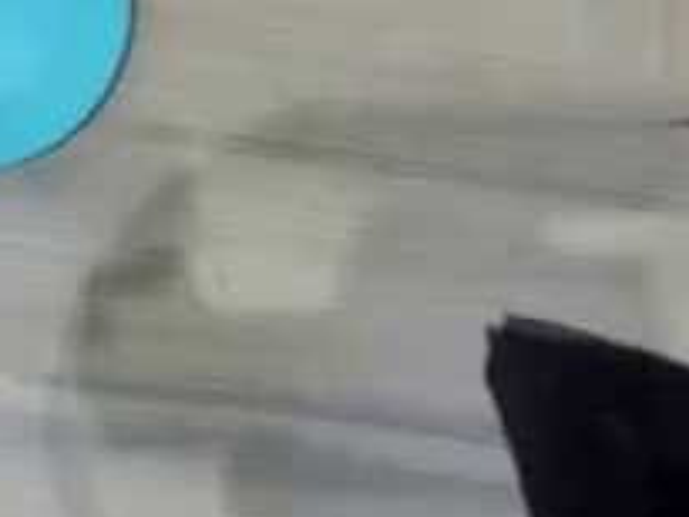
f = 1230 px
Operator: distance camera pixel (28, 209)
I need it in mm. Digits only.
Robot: 414
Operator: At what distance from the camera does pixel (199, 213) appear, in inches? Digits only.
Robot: 16.6
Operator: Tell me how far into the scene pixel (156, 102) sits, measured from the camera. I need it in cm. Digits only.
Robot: 41.7
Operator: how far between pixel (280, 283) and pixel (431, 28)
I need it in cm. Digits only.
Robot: 10.1
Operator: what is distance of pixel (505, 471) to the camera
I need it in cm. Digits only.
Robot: 43.9
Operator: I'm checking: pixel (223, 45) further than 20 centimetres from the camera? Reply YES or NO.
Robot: YES
